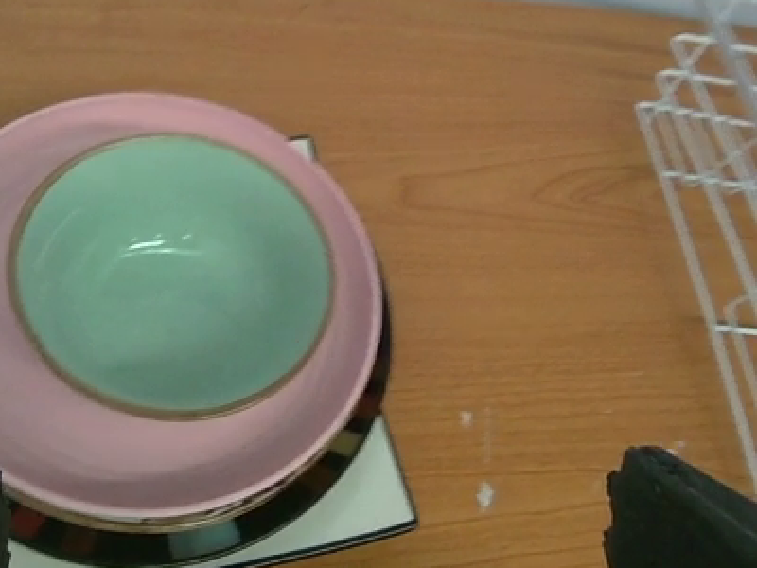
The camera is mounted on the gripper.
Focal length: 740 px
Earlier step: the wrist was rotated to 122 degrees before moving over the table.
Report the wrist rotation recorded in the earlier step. The wrist was rotated to 122 degrees.
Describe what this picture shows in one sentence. A green bowl sits in a pink dish on top of other stacked dishware on a wooden surface, with a white wire rack at the right.
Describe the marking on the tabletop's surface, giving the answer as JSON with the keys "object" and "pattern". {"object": "tabletop", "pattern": "wood grain"}
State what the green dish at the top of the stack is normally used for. It is normally used for holding or serving food.
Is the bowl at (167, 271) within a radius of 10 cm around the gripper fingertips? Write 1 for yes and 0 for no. 0
